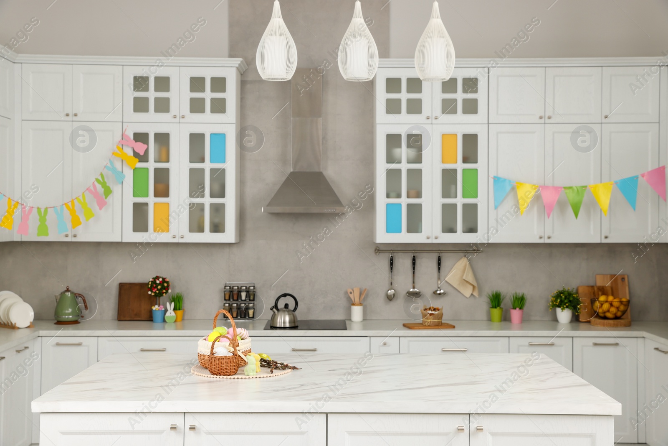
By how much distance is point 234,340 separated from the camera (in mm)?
2328

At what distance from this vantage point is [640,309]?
4355mm

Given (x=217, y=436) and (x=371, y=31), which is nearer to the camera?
(x=217, y=436)

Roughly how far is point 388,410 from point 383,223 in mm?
2184

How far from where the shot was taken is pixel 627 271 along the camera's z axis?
438 cm

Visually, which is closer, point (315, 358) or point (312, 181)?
point (315, 358)

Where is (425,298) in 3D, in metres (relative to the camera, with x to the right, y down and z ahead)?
(0.73, 0.60, 4.41)

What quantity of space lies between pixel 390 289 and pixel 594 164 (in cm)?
177

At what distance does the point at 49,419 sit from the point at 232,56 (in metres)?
3.15

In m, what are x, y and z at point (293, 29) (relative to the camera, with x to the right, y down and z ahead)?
(-0.33, -1.55, 4.44)

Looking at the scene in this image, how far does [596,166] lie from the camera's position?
402 centimetres

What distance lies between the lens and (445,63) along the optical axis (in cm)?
213

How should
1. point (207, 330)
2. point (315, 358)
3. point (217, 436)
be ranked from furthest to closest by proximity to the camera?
point (207, 330) > point (315, 358) > point (217, 436)

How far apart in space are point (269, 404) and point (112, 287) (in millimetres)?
2821

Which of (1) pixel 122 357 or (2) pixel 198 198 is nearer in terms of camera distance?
(1) pixel 122 357

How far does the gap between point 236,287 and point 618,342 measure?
279 cm

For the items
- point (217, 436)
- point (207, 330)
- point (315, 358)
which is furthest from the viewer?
point (207, 330)

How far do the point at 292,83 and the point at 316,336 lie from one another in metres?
1.95

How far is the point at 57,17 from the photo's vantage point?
4.43 meters

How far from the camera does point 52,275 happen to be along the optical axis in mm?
4367

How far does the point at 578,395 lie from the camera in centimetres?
211

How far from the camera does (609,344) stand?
3814mm

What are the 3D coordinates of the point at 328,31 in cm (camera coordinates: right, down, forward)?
(-5, -153, 444)
